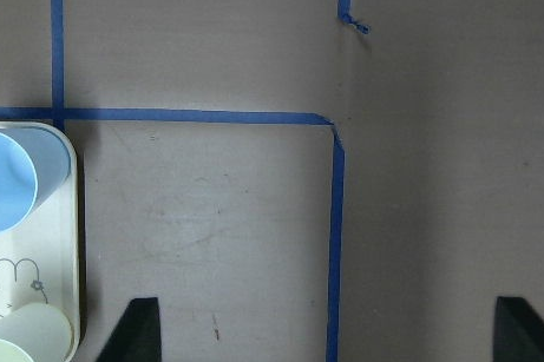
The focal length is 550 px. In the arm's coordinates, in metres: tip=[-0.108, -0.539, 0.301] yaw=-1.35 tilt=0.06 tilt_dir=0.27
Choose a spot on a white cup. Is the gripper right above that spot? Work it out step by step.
White cup: at (25, 346)
Spot straight below the gripper: (308, 161)
Error right in the picture ≈ -0.217 m
Error up in the picture ≈ -0.125 m
Picture right, in the arm's axes = (cos(yaw), sin(yaw)) = (cos(-1.35), sin(-1.35)) = (0.219, -0.976)
Picture up, in the arm's axes = (-sin(yaw), cos(yaw)) = (0.976, 0.219)
Move = error right × picture right + error up × picture up = -0.217 × (0.219, -0.976) + (-0.125) × (0.976, 0.219) = (-0.170, 0.184) m
Target = tip + move = (-0.108, -0.539) + (-0.170, 0.184) = (-0.278, -0.355) m
Distance to move = √((-0.170)² + 0.184²) = 0.251 m
Lined up (within 0.02 m)? 0.251 ≥ 0.02, so no
